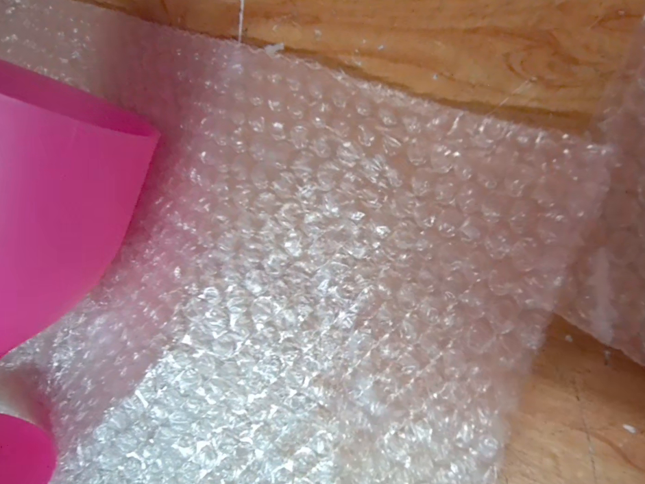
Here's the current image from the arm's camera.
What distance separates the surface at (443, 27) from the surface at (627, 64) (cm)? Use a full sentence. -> From the surface at (443, 27) to the surface at (627, 64) it is 6.4 cm.
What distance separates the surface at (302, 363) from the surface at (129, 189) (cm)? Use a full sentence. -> From the surface at (302, 363) to the surface at (129, 189) it is 9.6 cm.
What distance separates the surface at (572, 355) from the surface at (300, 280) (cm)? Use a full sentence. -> From the surface at (572, 355) to the surface at (300, 280) it is 10.5 cm.
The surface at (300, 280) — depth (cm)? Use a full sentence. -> The surface at (300, 280) sits 18.9 cm from the camera.
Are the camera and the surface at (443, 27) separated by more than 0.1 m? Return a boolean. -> True
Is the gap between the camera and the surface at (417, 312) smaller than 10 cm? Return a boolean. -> False
